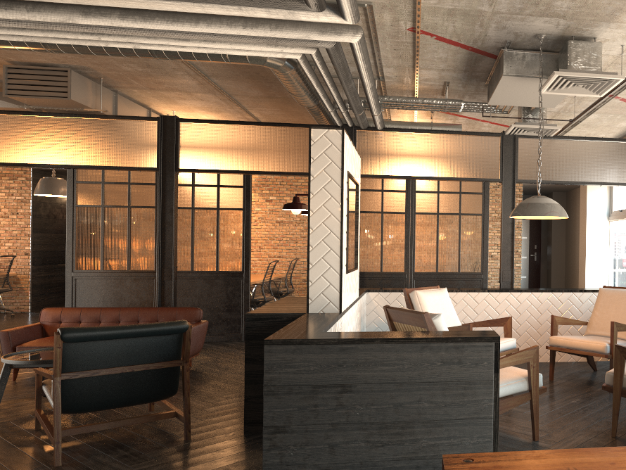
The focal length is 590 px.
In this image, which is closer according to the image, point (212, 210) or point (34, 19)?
point (34, 19)

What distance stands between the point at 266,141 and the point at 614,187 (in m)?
6.51

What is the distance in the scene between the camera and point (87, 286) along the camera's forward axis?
8838mm

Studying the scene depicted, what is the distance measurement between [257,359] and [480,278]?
14.9 feet

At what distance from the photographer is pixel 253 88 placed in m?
7.40

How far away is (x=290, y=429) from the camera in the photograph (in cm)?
308

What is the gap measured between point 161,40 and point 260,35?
2.71ft

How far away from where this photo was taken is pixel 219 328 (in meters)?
8.57

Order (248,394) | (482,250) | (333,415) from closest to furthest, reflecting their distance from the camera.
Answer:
(333,415), (248,394), (482,250)

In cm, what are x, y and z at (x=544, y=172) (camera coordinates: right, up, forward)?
(280, 81, 691)

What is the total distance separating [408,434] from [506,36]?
3.45 meters

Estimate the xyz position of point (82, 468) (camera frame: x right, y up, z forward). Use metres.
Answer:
(-1.24, -1.34, 3.91)

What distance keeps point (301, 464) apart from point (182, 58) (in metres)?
3.46

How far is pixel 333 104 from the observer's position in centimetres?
697

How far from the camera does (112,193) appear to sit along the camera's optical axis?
28.9ft

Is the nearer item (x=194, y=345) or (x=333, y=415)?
(x=333, y=415)

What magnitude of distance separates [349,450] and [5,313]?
1122cm

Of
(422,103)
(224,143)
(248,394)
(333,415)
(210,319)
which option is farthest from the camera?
(210,319)

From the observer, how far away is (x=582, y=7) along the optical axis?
13.2 feet

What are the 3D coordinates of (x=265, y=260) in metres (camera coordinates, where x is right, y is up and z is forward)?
(-0.85, -0.51, 12.30)

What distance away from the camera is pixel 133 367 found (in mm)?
4232

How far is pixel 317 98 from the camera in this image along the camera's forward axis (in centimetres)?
644

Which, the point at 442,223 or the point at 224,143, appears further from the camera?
the point at 442,223
